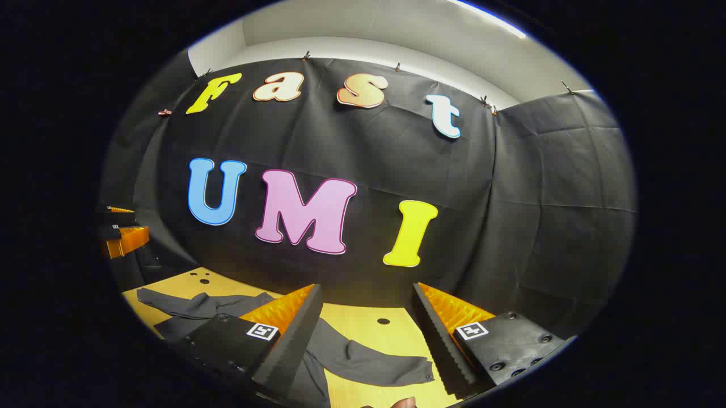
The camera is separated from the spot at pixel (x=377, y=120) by 66.9 cm.
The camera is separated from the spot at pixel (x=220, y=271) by 63.1 cm.
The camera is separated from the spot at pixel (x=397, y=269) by 71.7 cm.
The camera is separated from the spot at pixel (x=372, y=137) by 66.6 cm.
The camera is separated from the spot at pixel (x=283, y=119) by 61.4 cm.
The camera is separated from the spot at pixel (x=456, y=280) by 75.0 cm.
